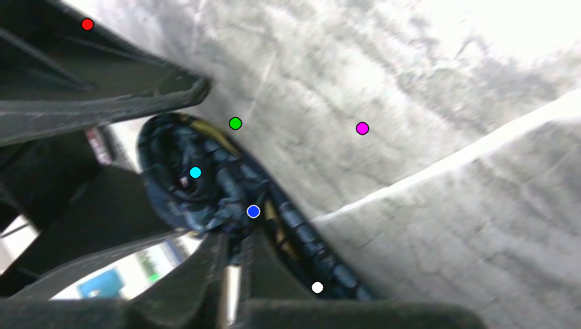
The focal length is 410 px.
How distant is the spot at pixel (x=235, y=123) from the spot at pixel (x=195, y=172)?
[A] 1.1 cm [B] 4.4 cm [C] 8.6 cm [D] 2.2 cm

D

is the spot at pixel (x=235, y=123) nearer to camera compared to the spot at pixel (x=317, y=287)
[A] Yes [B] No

B

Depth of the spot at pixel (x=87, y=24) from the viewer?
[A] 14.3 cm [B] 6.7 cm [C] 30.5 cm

A

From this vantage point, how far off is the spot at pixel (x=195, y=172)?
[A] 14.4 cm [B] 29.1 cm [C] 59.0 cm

A

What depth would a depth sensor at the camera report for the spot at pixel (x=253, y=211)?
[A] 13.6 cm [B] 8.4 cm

A

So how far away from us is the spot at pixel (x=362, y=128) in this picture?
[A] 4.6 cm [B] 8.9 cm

B

